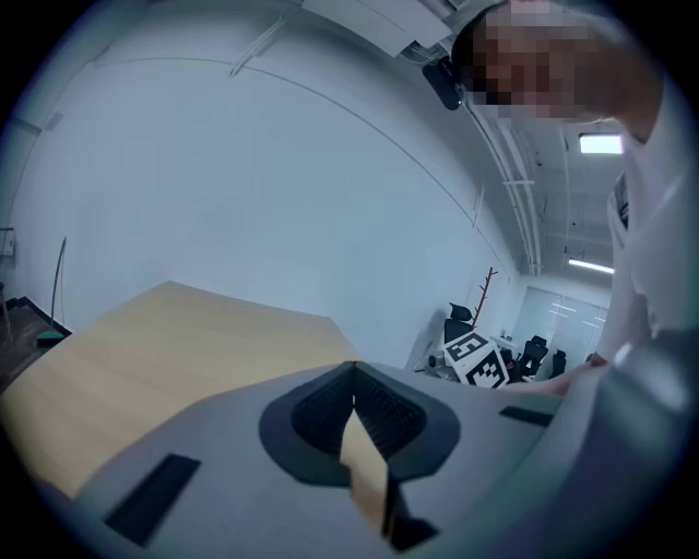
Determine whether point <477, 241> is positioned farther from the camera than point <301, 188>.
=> yep
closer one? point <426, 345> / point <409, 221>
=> point <409, 221>
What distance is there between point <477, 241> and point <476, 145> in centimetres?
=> about 131.8 cm
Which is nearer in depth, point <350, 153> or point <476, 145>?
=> point <350, 153>
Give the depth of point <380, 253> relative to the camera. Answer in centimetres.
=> about 114.3 cm
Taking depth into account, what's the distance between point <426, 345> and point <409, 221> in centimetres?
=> about 134.6 cm
